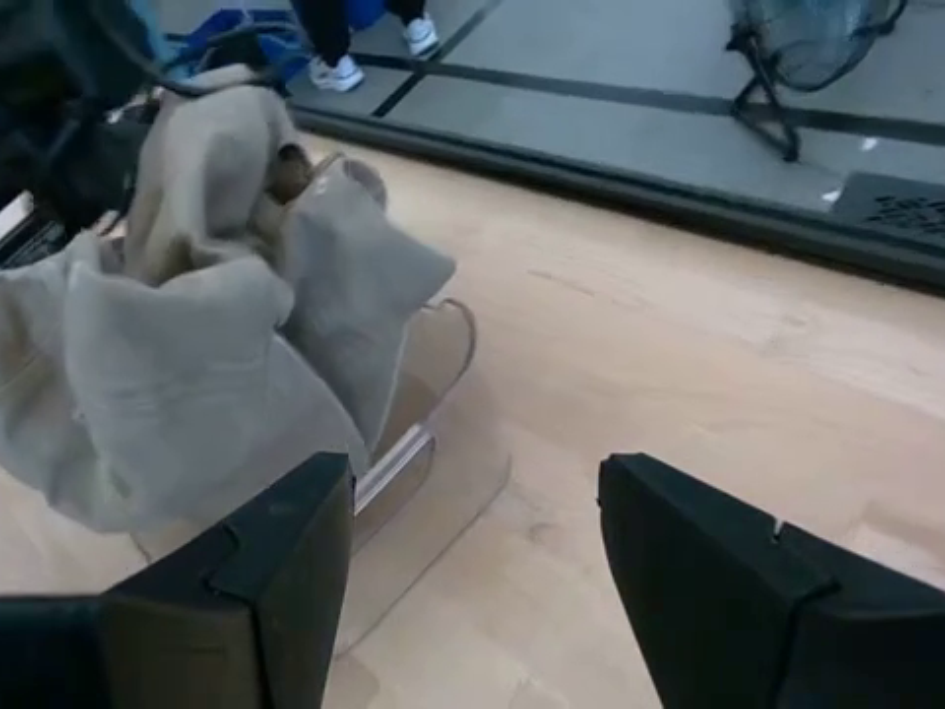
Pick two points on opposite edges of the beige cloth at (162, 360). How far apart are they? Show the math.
Actual size ≈ 19.5 cm
Edges: (13, 475), (383, 193)
Size in pixels = sqrt((383 - 13)^2 + (475 - 193)^2) = 465 px
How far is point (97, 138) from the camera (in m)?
0.377
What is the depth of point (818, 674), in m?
0.057
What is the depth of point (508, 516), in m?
0.318
